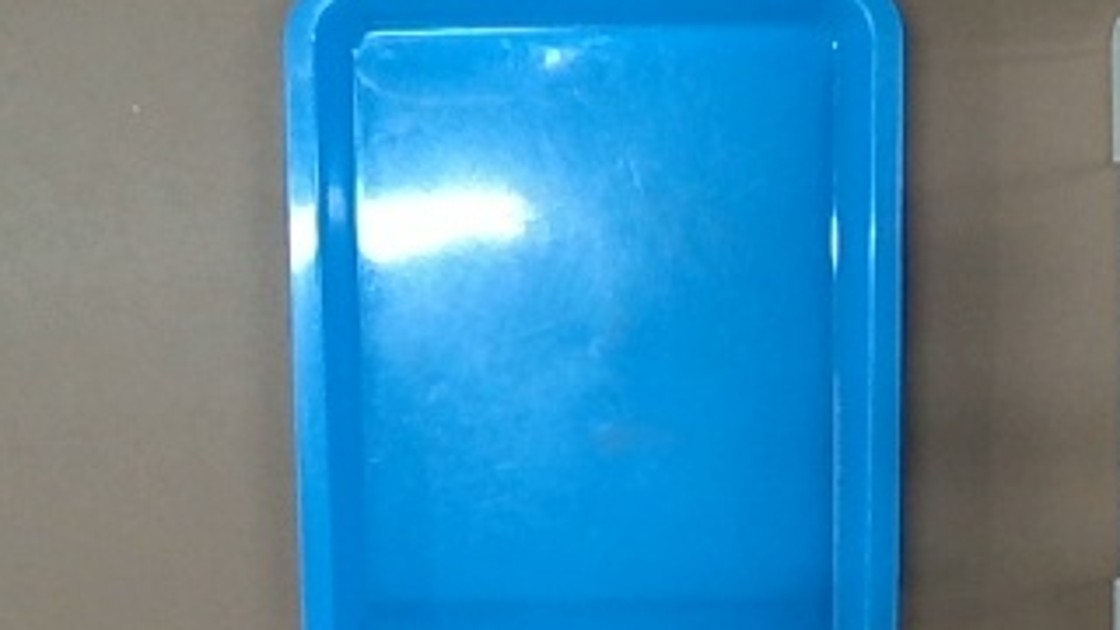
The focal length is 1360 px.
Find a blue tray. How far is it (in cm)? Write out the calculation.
Location: (593, 337)
Opposite edges: (295, 341), (901, 341)
Size in pixels = 901 - 295 = 606 px
Actual size ≈ 26.4 cm
Depth = focal length · actual size / size in pixels = 1360 · 26.4 / 606 = 59.2 cm
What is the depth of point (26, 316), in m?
0.61
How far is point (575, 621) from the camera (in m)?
0.63
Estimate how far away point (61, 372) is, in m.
0.62
